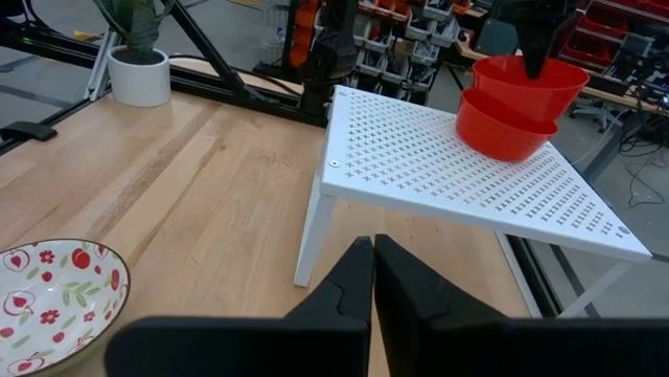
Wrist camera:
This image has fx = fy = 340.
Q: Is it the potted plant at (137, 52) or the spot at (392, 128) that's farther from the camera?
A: potted plant at (137, 52)
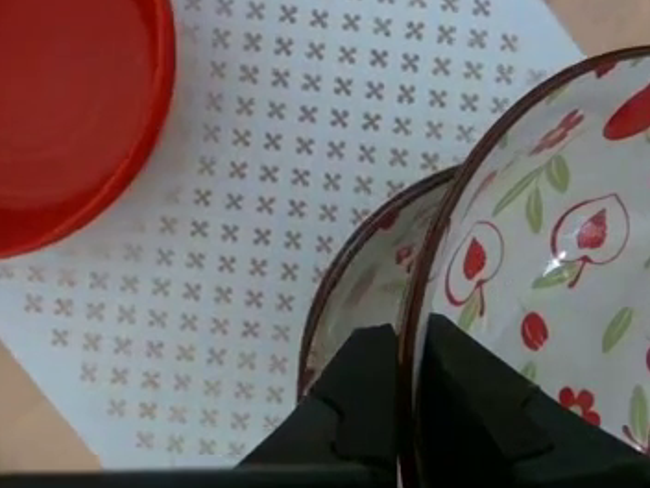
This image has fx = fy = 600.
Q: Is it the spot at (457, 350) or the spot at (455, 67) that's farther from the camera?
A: spot at (455, 67)
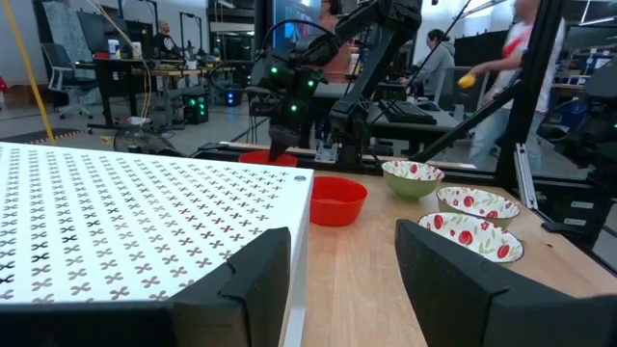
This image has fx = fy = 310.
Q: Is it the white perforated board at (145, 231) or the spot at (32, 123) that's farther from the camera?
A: spot at (32, 123)
